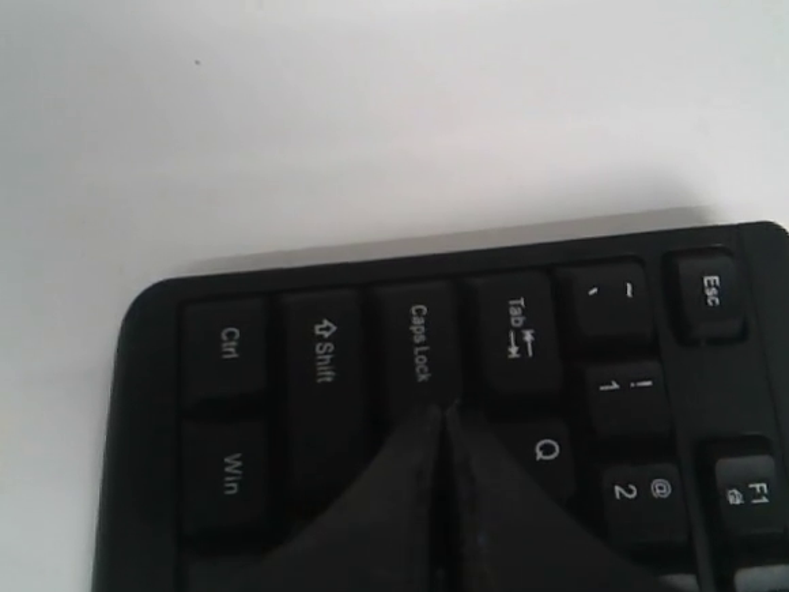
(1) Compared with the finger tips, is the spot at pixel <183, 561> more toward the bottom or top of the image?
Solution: bottom
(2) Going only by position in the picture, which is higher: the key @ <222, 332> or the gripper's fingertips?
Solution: the key @ <222, 332>
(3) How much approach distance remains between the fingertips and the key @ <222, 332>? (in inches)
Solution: 1
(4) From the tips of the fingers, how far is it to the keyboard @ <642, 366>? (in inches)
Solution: 2
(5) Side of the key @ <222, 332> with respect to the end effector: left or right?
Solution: left
